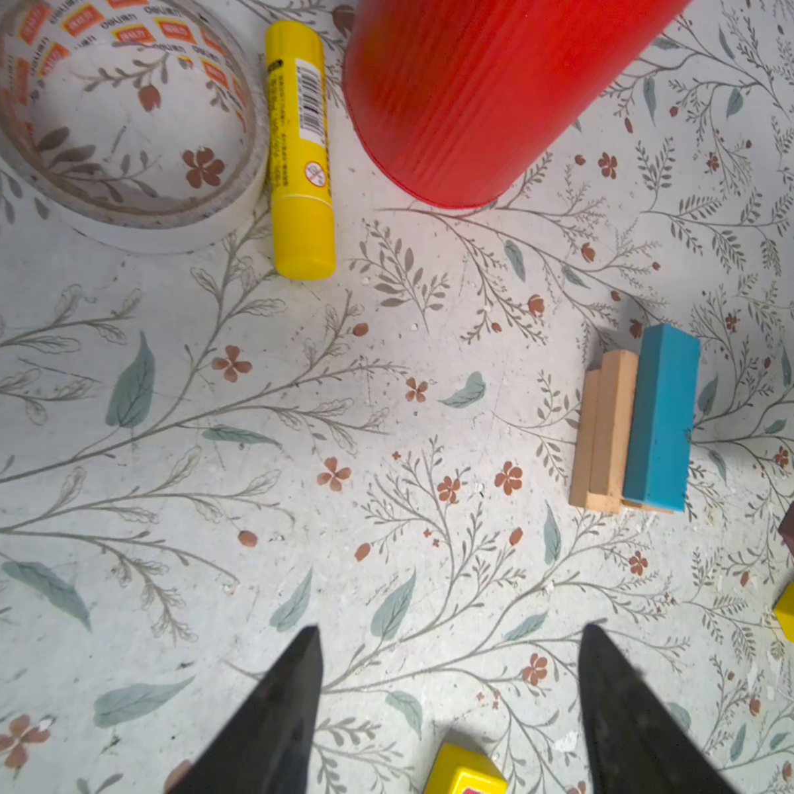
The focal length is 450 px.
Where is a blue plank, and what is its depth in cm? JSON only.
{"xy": [658, 458], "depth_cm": 22.8}
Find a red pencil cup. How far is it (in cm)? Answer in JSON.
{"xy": [468, 78], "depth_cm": 16.2}
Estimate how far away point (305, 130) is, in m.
0.19
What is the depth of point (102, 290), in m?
0.17
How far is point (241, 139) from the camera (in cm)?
19.8
